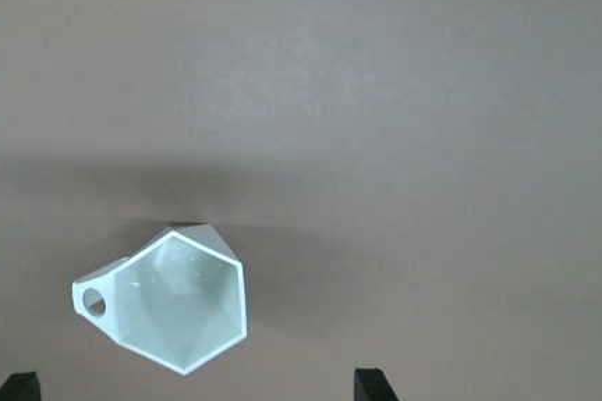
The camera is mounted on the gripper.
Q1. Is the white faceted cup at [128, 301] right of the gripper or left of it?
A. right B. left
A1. B.

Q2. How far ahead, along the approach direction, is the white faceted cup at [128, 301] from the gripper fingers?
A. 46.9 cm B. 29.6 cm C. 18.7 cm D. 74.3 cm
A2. C.

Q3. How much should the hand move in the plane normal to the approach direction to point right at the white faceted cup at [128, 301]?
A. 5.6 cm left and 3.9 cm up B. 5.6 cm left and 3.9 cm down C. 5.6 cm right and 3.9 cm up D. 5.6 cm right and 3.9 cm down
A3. B.

